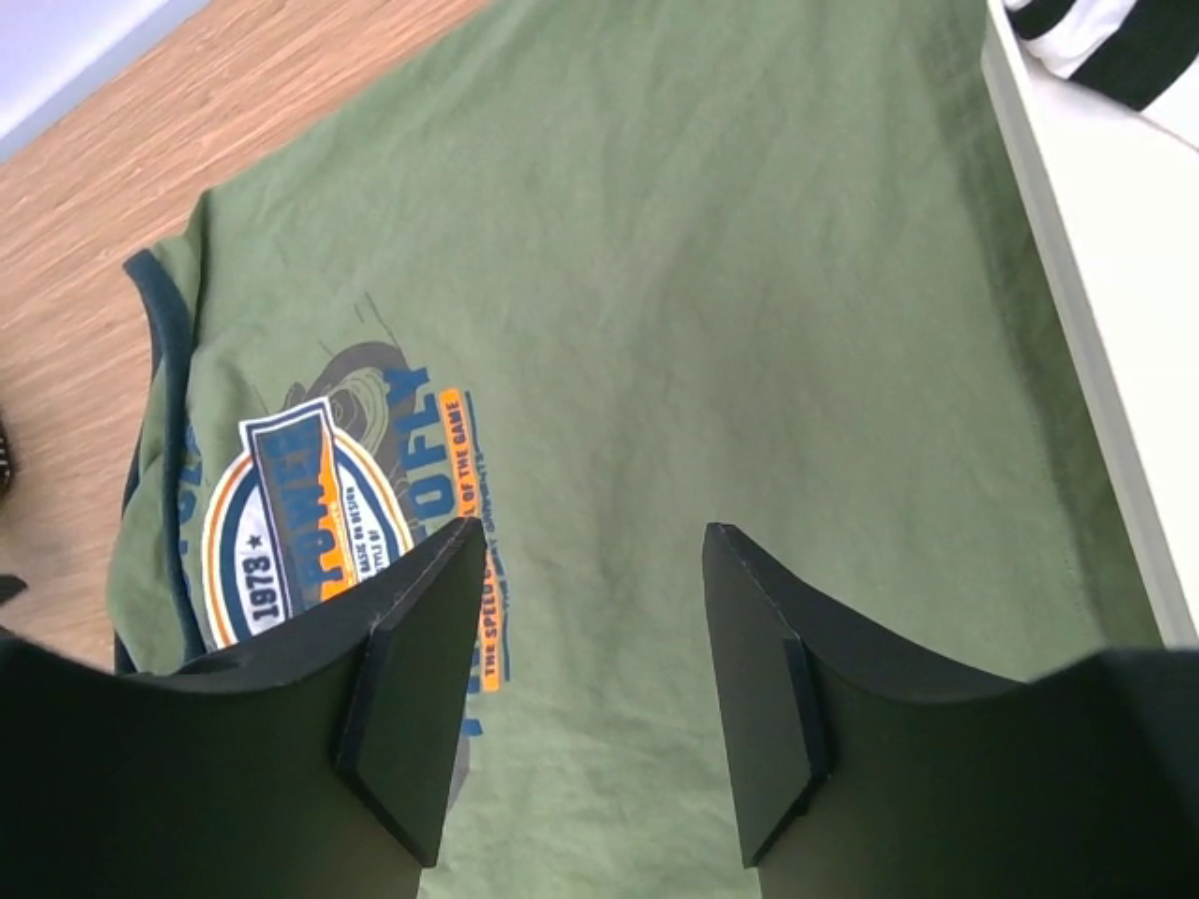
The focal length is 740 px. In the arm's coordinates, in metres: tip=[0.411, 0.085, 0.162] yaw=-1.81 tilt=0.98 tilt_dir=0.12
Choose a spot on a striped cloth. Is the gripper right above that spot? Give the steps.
Striped cloth: at (1130, 51)
Going straight down, the gripper lands at: (772, 502)
Error right in the image ~ 0.105 m
Error up in the image ~ 0.120 m
Image right, in the arm's axes = (cos(yaw), sin(yaw)) = (cos(-1.81), sin(-1.81)) = (-0.237, -0.972)
Image up, in the arm's axes = (-sin(yaw), cos(yaw)) = (0.972, -0.237)
Move = error right * image right + error up * image up = 0.105 * (-0.237, -0.972) + 0.120 * (0.972, -0.237) = (0.092, -0.131) m
New position = tip + move = (0.411, 0.085) + (0.092, -0.131) = (0.503, -0.046) m
Distance to move = sqrt(0.092**2 + (-0.131)**2) = 0.160 m
Lined up (within 0.02 m)? 0.160 >= 0.02, so no
